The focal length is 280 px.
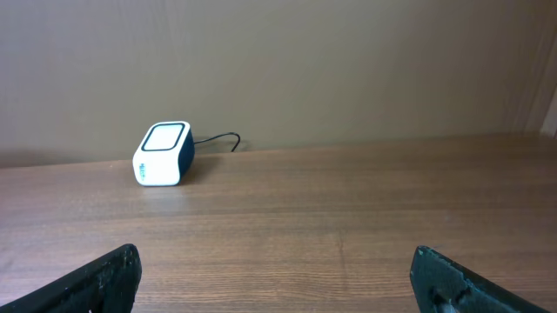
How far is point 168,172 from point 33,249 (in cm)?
21.7

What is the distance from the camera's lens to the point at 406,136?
0.628 meters

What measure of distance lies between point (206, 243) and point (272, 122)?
12.75 inches

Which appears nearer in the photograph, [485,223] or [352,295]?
[352,295]

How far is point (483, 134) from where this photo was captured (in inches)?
24.33

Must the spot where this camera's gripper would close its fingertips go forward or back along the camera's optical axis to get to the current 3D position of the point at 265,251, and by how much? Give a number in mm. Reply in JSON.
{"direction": "forward", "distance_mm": 263}

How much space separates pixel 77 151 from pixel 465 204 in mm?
807

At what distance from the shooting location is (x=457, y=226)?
368 millimetres

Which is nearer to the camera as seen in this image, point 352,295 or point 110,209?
point 352,295

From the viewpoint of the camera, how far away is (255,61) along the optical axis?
575 mm

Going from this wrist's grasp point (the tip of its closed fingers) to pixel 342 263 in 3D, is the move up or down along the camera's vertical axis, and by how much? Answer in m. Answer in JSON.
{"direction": "down", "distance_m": 0.092}

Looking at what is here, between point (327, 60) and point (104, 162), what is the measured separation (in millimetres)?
557

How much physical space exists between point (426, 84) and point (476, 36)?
0.119 metres

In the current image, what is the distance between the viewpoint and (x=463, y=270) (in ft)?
0.239

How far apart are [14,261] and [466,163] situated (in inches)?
28.62

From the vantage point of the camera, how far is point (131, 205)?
0.482m

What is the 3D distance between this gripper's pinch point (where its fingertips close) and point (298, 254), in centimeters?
27.1

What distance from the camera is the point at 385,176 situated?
1.619 ft

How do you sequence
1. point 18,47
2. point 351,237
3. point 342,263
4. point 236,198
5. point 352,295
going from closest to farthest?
point 352,295 → point 342,263 → point 351,237 → point 236,198 → point 18,47

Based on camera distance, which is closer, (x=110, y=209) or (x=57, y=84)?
(x=110, y=209)

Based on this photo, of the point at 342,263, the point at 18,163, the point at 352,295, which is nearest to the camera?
the point at 352,295

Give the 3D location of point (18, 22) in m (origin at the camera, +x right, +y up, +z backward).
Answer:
(-0.514, 0.267, -0.560)

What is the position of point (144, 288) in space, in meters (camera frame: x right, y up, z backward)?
(-0.150, -0.152, -0.321)

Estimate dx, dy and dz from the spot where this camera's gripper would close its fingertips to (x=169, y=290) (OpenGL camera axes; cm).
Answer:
(-12.0, -11.8, -22.1)

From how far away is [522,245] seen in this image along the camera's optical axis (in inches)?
12.96

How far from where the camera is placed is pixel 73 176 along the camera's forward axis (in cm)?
60.6

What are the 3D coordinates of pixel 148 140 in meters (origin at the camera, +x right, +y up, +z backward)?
(-0.249, 0.030, -0.551)
